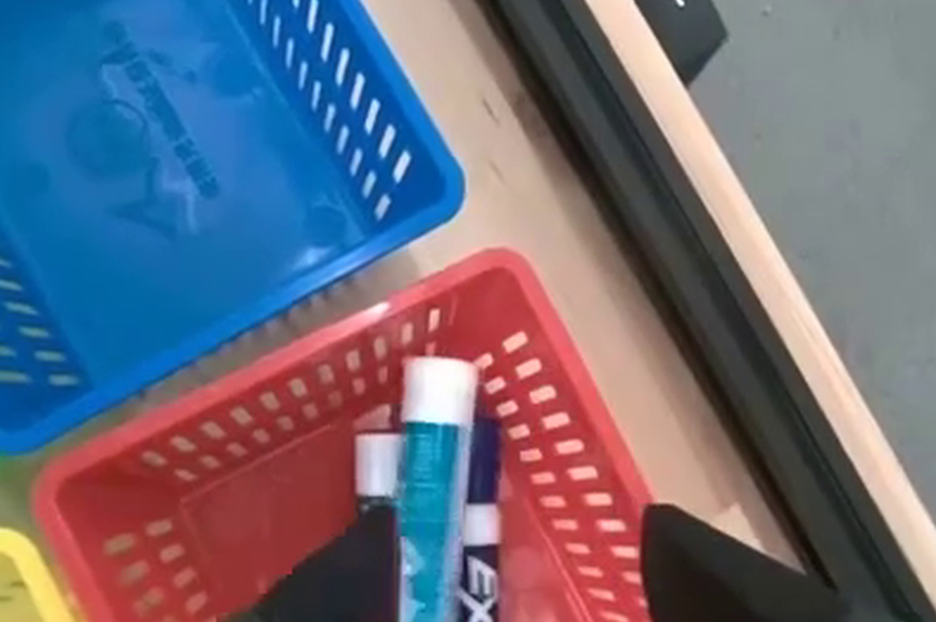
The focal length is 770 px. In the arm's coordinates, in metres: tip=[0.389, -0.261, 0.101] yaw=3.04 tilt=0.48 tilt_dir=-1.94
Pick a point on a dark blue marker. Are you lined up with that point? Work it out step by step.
Dark blue marker: at (478, 589)
Going straight down, the gripper lands at: (444, 506)
Offset right in the image ~ 0.010 m
Offset up in the image ~ -0.022 m
Image right, in the arm's axes = (cos(yaw), sin(yaw)) = (cos(3.04), sin(3.04)) = (-0.995, 0.101)
Image up, in the arm's axes = (-sin(yaw), cos(yaw)) = (-0.101, -0.995)
Move = offset right * image right + offset up * image up = 0.010 * (-0.995, 0.101) + (-0.022) * (-0.101, -0.995) = (-0.008, 0.023) m
Goal = tip + move = (0.389, -0.261) + (-0.008, 0.023) = (0.381, -0.238) m
Distance to move = sqrt((-0.008)**2 + 0.023**2) = 0.024 m
Lined up (within 0.02 m)? 0.024 >= 0.02, so no
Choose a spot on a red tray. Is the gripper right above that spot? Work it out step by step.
Red tray: at (276, 502)
Going straight down, the gripper lands at: (444, 506)
Offset right in the image ~ -0.042 m
Offset up in the image ~ 0.000 m
Image right, in the arm's axes = (cos(yaw), sin(yaw)) = (cos(3.04), sin(3.04)) = (-0.995, 0.101)
Image up, in the arm's axes = (-sin(yaw), cos(yaw)) = (-0.101, -0.995)
Move = offset right * image right + offset up * image up = -0.042 * (-0.995, 0.101) + 0.000 * (-0.101, -0.995) = (0.042, -0.004) m
Goal = tip + move = (0.389, -0.261) + (0.042, -0.004) = (0.431, -0.265) m
Distance to move = sqrt(0.042**2 + (-0.004)**2) = 0.042 m
Lined up (within 0.02 m)? 0.042 >= 0.02, so no
